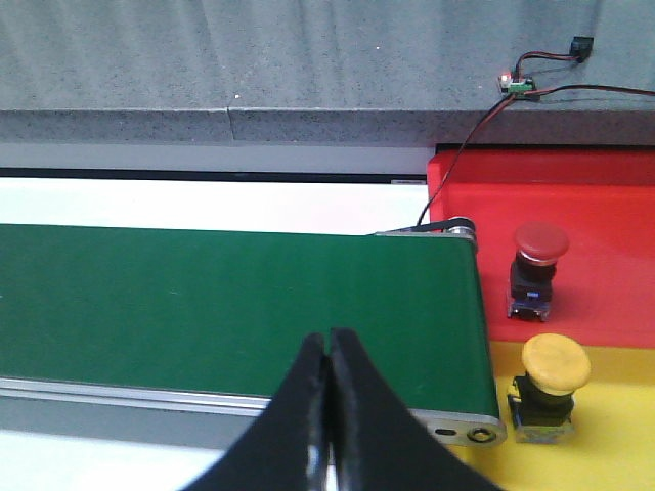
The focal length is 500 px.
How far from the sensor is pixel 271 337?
1.095 feet

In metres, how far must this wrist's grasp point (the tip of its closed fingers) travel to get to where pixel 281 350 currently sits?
0.22

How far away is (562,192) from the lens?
0.54 m

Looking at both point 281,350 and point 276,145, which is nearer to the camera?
point 281,350

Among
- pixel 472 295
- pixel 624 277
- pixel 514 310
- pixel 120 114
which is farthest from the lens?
pixel 120 114

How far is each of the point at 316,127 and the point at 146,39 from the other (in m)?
0.34

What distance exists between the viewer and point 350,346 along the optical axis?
4.18 inches

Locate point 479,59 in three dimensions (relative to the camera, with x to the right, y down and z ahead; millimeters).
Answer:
(179, -201, 587)

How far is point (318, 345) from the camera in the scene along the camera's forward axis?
0.11 m

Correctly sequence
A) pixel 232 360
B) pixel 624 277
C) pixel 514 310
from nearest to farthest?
1. pixel 232 360
2. pixel 514 310
3. pixel 624 277

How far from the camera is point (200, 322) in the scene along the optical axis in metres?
0.35

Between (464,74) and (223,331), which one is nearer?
(223,331)

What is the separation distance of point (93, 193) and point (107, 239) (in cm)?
20.8

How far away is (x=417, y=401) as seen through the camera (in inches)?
11.51

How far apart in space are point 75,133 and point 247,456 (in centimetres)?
59.4

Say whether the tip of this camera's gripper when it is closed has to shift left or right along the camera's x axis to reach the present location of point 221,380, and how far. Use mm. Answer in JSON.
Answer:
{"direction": "left", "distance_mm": 66}

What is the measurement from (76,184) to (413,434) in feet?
2.08

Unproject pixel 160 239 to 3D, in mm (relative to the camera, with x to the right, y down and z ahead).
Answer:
(-135, 5, 415)

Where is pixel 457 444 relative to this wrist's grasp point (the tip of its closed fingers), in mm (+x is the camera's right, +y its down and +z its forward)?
(75, 90, 178)

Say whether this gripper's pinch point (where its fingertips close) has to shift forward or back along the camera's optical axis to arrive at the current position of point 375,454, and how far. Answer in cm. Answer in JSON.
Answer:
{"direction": "back", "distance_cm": 4.8}

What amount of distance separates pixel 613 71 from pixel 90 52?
2.102ft

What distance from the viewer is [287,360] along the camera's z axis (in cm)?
31.9

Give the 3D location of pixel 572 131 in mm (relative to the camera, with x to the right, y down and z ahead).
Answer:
(243, -100, 497)

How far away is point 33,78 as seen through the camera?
62.7cm

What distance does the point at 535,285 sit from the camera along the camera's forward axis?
0.39 meters

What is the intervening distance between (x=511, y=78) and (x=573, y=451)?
0.36 meters

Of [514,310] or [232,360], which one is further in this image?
[514,310]
